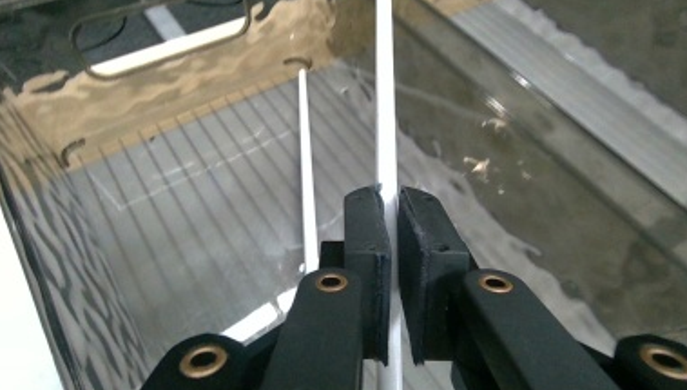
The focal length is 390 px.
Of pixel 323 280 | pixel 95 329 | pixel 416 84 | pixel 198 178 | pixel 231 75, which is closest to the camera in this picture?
pixel 323 280

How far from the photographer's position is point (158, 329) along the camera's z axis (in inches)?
6.58

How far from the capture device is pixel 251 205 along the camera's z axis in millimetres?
200

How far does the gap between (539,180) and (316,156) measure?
0.11 metres

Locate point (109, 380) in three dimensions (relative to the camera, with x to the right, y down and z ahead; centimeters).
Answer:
(-5.9, 4.7, 10.1)

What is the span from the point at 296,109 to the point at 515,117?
0.421 feet

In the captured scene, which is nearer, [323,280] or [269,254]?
[323,280]

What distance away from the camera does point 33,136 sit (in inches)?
7.04

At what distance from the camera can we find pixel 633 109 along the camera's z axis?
0.26 metres

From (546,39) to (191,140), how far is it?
0.27m

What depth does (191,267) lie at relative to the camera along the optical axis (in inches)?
7.14

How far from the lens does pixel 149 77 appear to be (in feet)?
0.68

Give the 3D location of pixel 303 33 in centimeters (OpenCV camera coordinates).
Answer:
(-2.4, -9.8, 23.9)

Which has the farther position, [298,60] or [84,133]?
[298,60]

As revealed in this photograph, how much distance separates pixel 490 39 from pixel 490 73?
0.16 meters

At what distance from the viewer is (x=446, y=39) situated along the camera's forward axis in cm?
16.4

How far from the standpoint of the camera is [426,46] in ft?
0.54

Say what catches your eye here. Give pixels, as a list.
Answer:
- white chopstick [383, 87]
